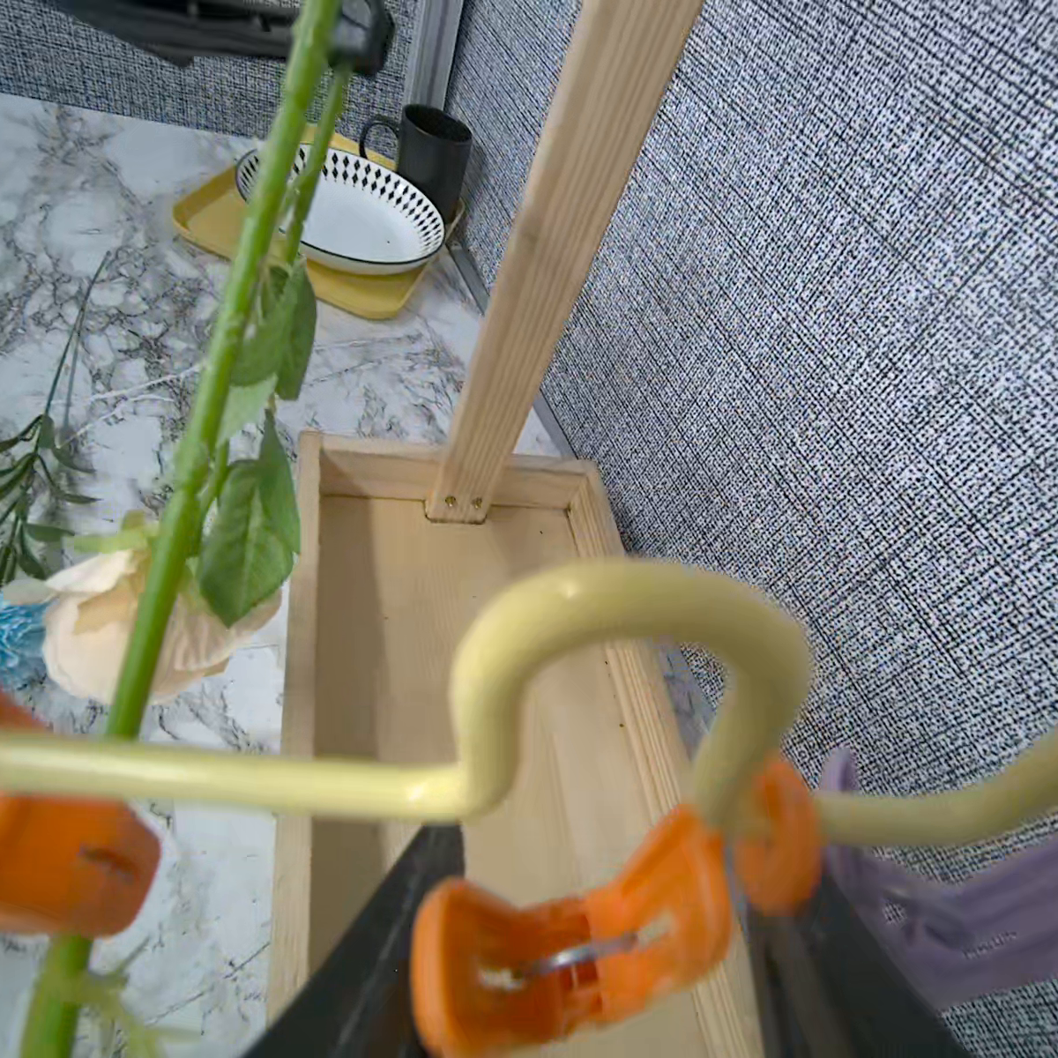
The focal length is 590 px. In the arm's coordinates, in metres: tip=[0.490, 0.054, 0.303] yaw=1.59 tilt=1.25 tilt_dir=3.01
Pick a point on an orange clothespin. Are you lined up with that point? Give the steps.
Orange clothespin: at (480, 975)
Going straight down, the gripper lands at: (608, 852)
Gap right in the picture: about -0.021 m
Gap up in the picture: about -0.018 m
Picture right, in the arm's axes = (cos(yaw), sin(yaw)) = (cos(1.59), sin(1.59)) = (-0.019, 1.000)
Picture up, in the arm's axes = (-sin(yaw), cos(yaw)) = (-1.000, -0.019)
Move = gap right * picture right + gap up * picture up = -0.021 * (-0.019, 1.000) + (-0.018) * (-1.000, -0.019) = (0.018, -0.021) m
Goal = tip + move = (0.490, 0.054) + (0.018, -0.021) = (0.508, 0.033) m
Length of the move = sqrt(0.018^2 + (-0.021)^2) = 0.028 m
Lined up (within 0.02 m)? 0.028 >= 0.02, so no
